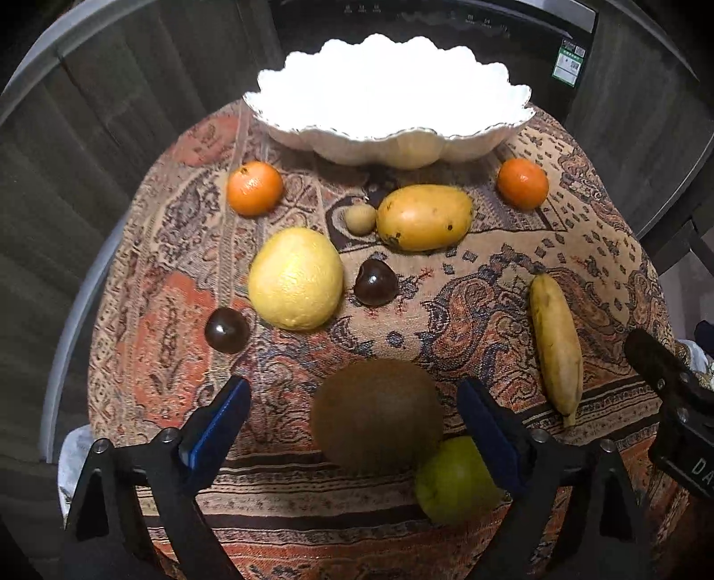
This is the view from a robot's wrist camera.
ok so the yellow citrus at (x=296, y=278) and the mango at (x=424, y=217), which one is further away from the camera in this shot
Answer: Between the yellow citrus at (x=296, y=278) and the mango at (x=424, y=217), the one lying at greater depth is the mango.
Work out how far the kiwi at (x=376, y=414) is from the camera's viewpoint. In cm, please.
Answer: The z-distance from the camera to the kiwi at (x=376, y=414) is 10.9 cm.
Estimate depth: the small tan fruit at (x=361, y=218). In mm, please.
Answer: The depth of the small tan fruit at (x=361, y=218) is 185 mm.
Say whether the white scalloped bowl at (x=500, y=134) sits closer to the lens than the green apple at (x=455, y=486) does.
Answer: no
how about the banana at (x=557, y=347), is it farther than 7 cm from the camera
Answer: yes
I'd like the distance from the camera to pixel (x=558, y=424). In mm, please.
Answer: Looking through the camera, pixel (x=558, y=424) is about 129 mm away.
